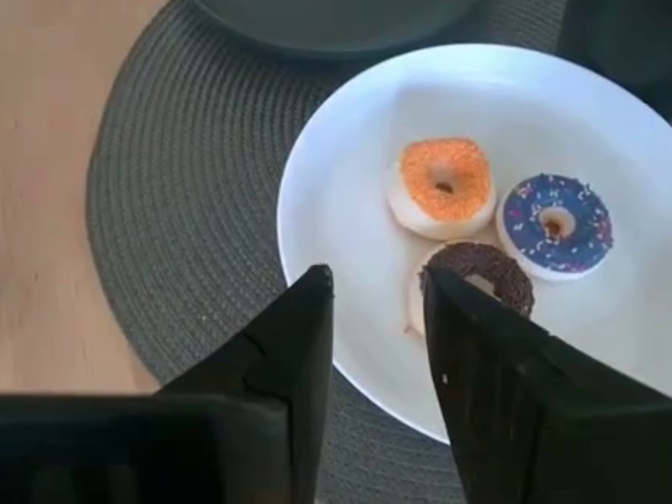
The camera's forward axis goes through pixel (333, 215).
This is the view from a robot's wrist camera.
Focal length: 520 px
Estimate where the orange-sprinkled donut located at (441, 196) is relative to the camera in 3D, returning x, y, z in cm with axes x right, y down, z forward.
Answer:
4.7, -0.7, 22.8
